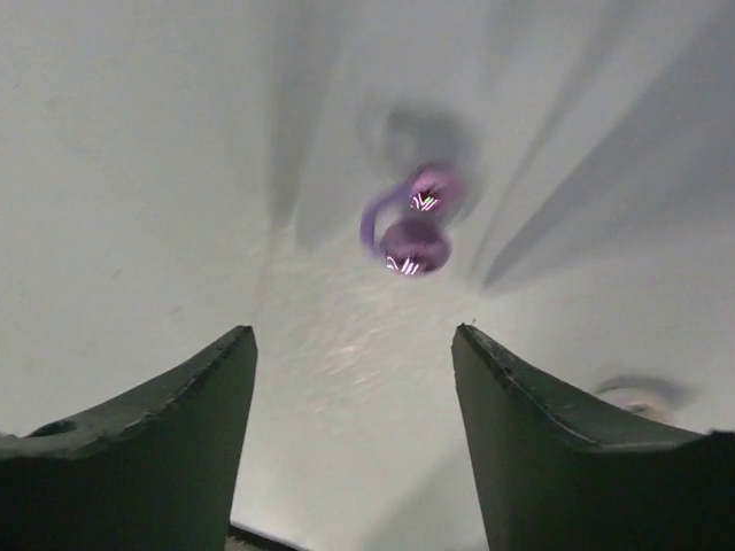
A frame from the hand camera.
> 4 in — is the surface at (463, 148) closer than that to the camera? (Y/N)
N.
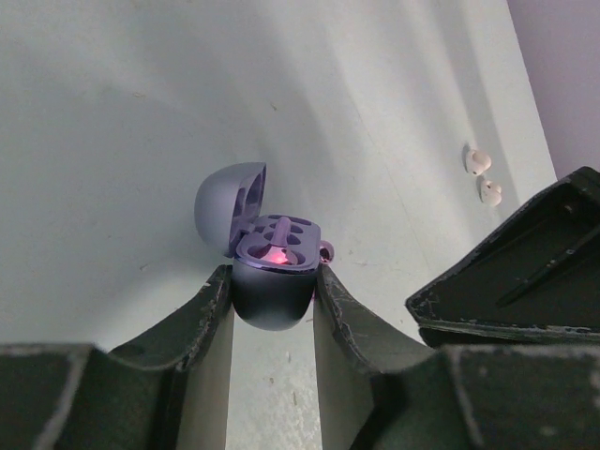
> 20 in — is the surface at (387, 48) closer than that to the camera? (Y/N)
Y.
